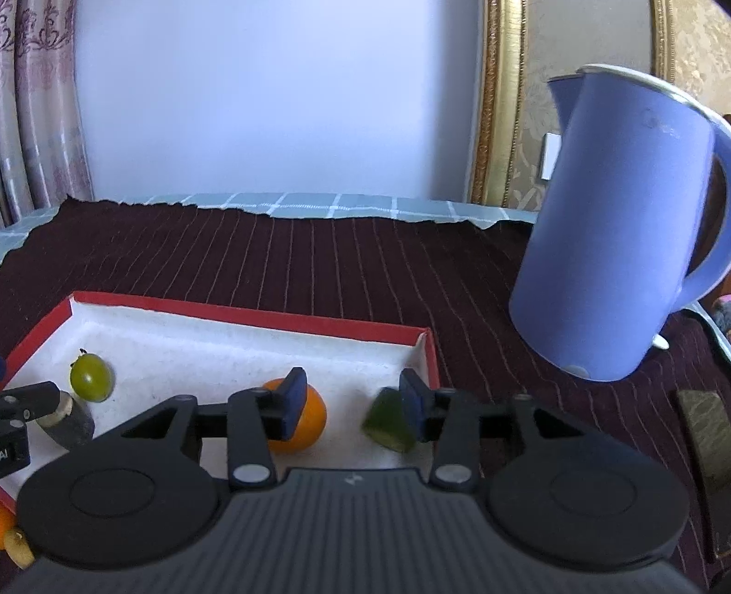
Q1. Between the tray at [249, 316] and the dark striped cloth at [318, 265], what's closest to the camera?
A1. Between the tray at [249, 316] and the dark striped cloth at [318, 265], the one more in the foreground is the tray.

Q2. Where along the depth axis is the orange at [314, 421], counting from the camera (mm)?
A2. The orange at [314, 421] sits 167 mm from the camera.

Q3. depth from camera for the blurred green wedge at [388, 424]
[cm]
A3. The camera is separated from the blurred green wedge at [388, 424] by 17.6 cm.

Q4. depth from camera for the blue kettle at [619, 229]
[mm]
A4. In camera coordinates, the blue kettle at [619, 229] has a depth of 180 mm.

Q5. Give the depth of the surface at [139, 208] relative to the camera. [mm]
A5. The range from the camera to the surface at [139, 208] is 485 mm.

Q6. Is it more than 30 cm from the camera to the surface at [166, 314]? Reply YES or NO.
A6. NO

